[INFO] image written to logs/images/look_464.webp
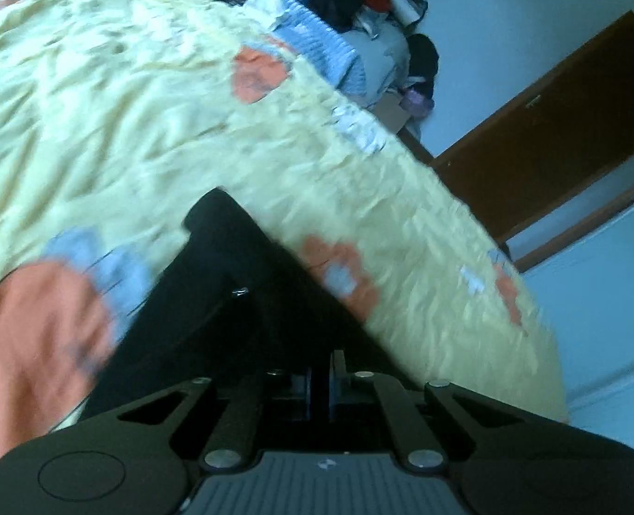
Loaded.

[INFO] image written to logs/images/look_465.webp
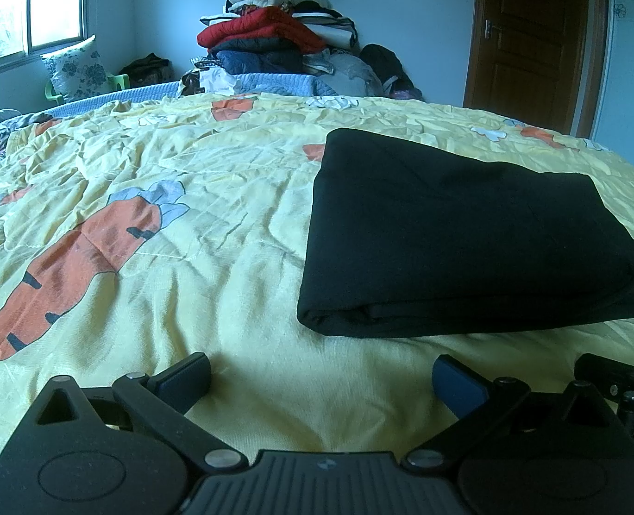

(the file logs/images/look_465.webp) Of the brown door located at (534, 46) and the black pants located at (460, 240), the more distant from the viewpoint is the brown door.
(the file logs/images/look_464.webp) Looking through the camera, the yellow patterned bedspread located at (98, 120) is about 22.2 cm away.
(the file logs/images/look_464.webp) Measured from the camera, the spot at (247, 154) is 32.0 cm away.
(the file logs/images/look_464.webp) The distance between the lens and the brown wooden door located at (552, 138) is 188.1 cm.
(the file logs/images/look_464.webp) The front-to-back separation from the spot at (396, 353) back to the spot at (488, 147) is 179.5 cm.
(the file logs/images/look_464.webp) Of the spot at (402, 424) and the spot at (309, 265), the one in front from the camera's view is the spot at (402, 424).
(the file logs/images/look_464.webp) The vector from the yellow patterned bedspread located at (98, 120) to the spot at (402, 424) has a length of 29.0 cm.
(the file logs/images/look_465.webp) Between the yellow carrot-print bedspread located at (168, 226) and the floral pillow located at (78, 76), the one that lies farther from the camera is the floral pillow.
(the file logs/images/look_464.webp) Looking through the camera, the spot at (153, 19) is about 33.4 cm away.
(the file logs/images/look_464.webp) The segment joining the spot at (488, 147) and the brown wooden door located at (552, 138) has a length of 49.4 cm.
